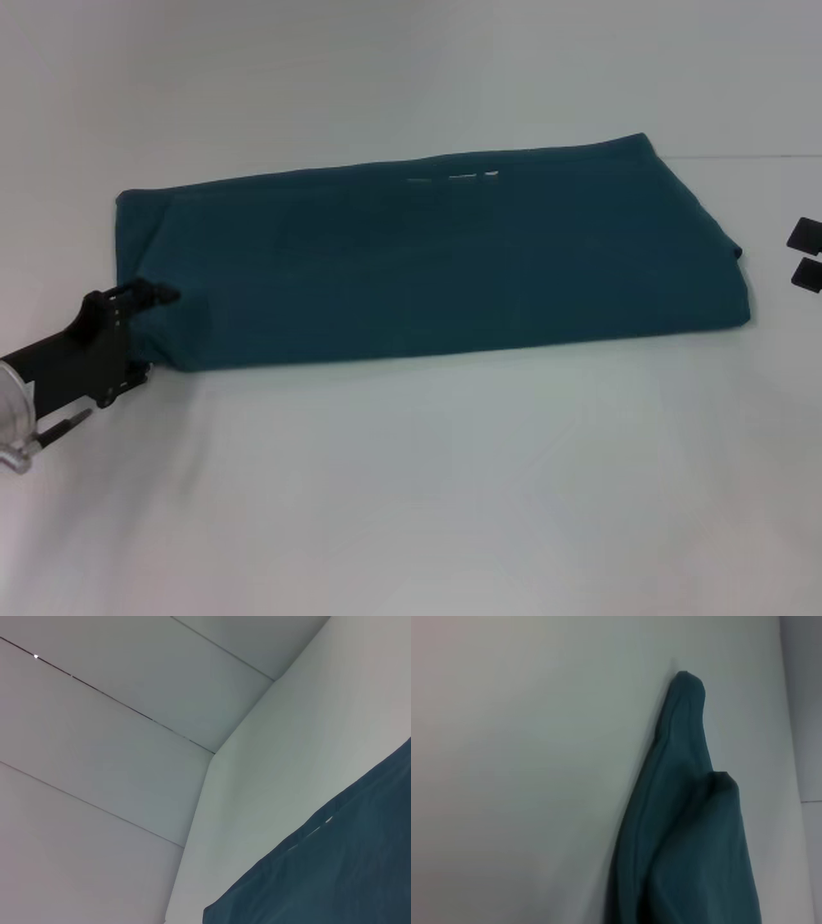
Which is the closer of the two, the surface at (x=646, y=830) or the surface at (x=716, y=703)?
the surface at (x=646, y=830)
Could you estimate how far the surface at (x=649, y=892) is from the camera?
roughly 20.4 centimeters
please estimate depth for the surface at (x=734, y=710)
roughly 46.6 centimeters
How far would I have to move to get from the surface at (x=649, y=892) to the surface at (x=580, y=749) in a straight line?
roughly 6.6 centimeters
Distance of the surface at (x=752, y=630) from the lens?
roughly 60.1 centimeters
